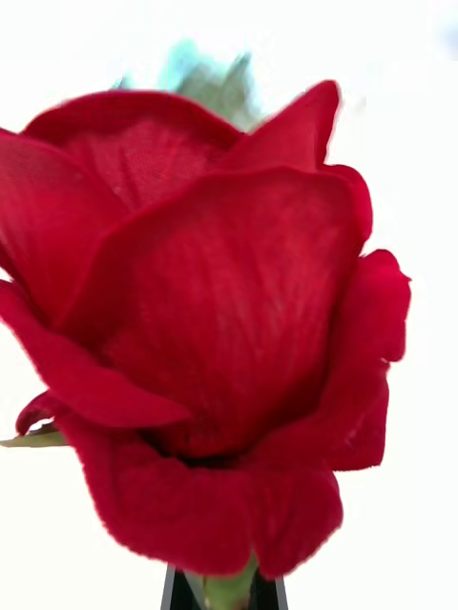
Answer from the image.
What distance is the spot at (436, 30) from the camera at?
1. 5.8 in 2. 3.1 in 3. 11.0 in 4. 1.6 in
3
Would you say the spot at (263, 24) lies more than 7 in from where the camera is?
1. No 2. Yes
2
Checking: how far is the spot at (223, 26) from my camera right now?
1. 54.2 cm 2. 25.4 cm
2
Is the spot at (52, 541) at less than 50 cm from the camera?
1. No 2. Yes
2
